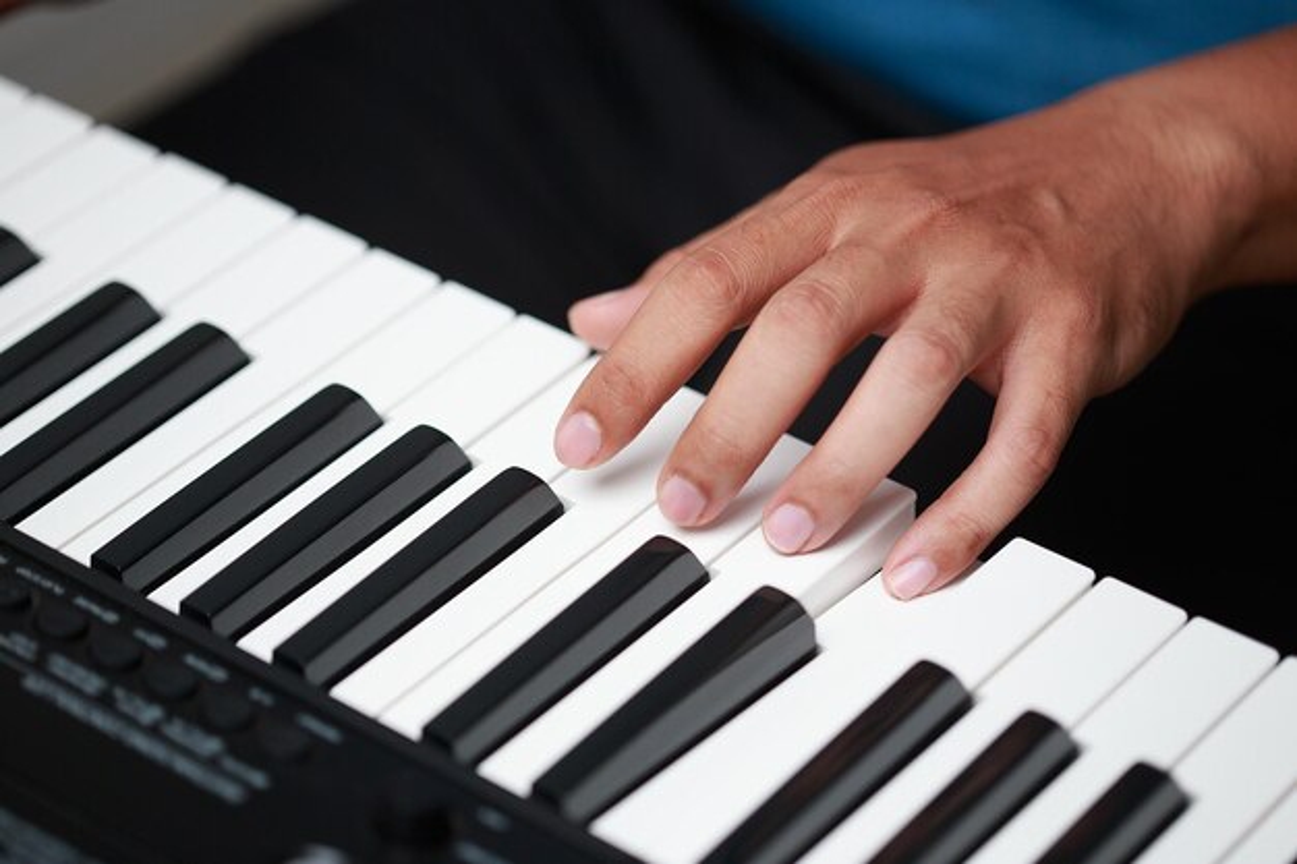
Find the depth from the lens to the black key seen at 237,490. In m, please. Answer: about 0.738 metres
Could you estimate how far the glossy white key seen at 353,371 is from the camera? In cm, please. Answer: about 77.4 centimetres
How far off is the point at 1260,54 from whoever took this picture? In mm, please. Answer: about 890 millimetres
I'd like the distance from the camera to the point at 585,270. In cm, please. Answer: about 97.6 centimetres
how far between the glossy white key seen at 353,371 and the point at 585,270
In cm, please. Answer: about 21.2 centimetres
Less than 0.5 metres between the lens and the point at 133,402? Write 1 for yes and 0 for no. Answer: 0
